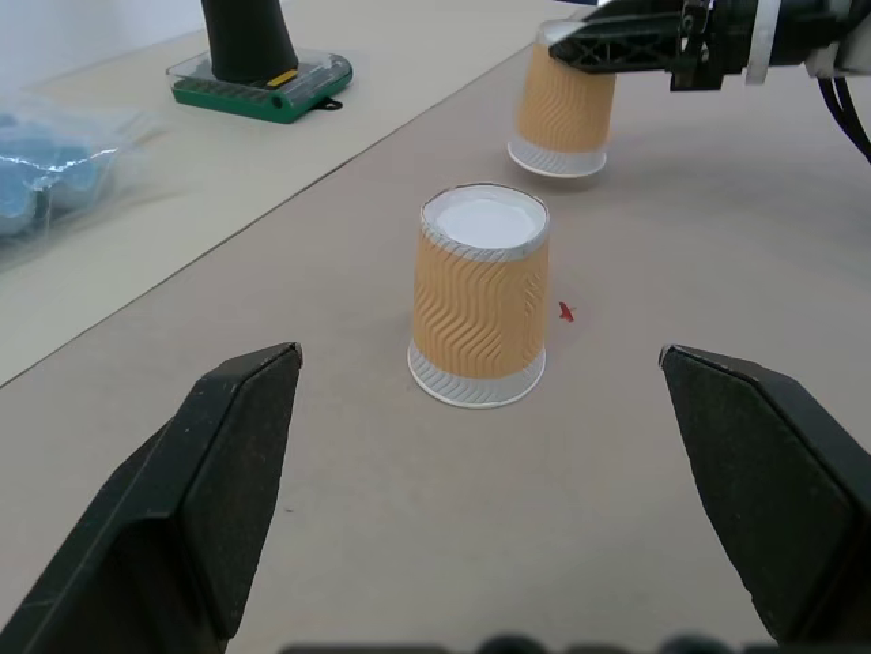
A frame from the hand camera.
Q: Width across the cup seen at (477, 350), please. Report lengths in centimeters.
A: 6
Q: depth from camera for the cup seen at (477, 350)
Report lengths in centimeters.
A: 22
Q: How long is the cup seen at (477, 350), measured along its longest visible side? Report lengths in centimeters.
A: 10
